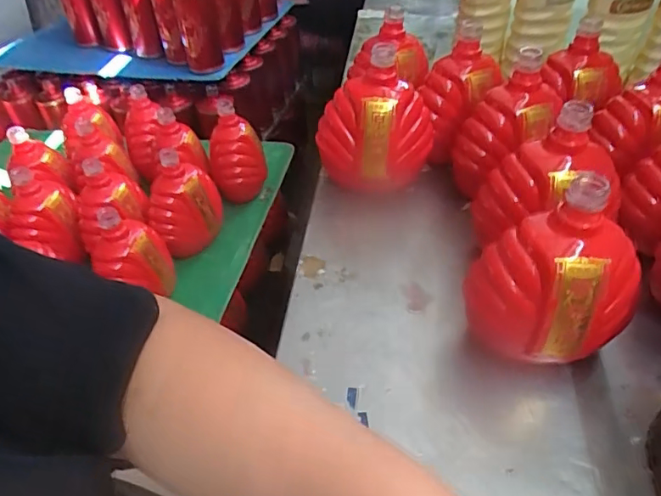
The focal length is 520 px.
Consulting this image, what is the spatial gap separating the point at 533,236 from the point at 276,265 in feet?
2.276

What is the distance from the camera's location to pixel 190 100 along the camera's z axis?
1.130 meters

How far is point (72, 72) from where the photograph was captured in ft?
3.807

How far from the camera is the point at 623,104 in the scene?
56.8 centimetres

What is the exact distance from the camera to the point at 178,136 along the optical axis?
853mm

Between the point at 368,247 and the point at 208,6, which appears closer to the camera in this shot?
the point at 368,247

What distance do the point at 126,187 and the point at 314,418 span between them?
0.650 m

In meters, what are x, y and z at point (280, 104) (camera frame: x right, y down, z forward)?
(-0.138, -0.392, 1.412)

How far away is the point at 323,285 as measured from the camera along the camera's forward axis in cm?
53.3

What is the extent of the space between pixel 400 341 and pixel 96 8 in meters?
1.078

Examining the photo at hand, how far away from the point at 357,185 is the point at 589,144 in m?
0.265

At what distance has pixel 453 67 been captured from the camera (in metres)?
0.632

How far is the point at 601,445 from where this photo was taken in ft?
1.342

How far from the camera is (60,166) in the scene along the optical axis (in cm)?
86.5

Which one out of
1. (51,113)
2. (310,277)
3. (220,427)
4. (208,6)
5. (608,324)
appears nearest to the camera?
(220,427)

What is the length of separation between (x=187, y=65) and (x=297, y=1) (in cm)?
49.5

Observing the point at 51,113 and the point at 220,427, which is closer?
the point at 220,427

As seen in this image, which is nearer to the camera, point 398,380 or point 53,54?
point 398,380

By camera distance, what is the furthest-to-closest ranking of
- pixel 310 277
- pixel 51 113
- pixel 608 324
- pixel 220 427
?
pixel 51 113 → pixel 310 277 → pixel 608 324 → pixel 220 427

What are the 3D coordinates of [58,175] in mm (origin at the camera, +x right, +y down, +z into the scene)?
(-448, -119, 834)

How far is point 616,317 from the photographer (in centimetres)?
41.3

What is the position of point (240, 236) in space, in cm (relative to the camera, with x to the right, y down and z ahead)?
(-14.9, -1.9, 84.7)

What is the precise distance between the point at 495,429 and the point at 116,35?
1161mm
